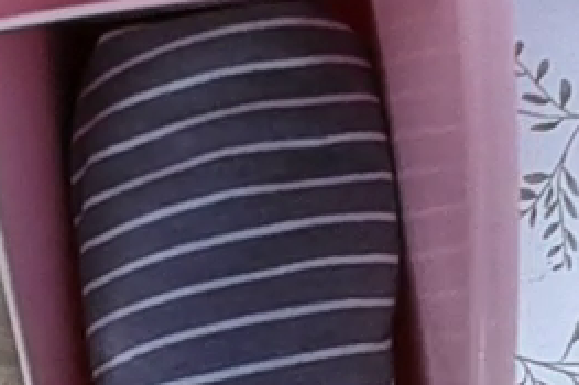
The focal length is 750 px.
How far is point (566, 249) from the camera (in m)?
0.16
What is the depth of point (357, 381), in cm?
10.3
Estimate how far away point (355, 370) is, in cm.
10.3
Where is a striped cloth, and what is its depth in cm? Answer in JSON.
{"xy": [236, 207], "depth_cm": 10.4}
